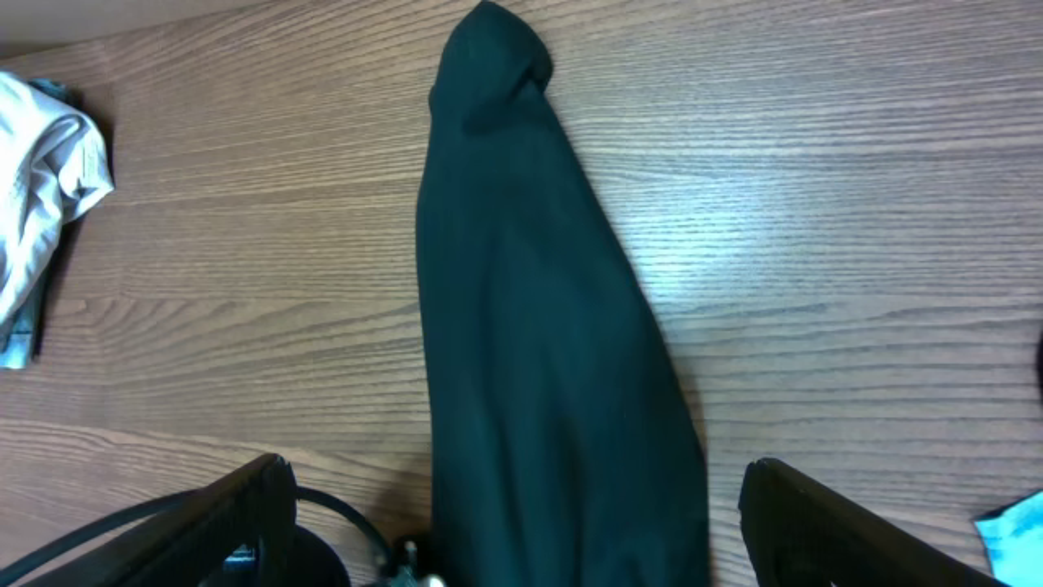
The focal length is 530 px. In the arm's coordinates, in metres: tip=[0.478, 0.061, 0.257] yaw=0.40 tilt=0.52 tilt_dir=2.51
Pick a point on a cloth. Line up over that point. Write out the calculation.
Cloth: at (571, 467)
Spot straight below the gripper: (632, 352)
Offset right in the picture ≈ -0.039 m
Offset up in the picture ≈ -0.077 m
Picture right, in the arm's axes = (cos(yaw), sin(yaw)) = (cos(0.40), sin(0.40)) = (0.921, 0.389)
Picture up, in the arm's axes = (-sin(yaw), cos(yaw)) = (-0.389, 0.921)
Move = offset right × picture right + offset up × picture up = -0.039 × (0.921, 0.389) + (-0.077) × (-0.389, 0.921) = (-0.006, -0.086) m
Target = tip + move = (0.478, 0.061) + (-0.006, -0.086) = (0.472, -0.025) m
Distance to move = √((-0.006)² + (-0.086)²) = 0.086 m
Lined up before the move (within 0.02 m)? 0.086 ≥ 0.02, so no
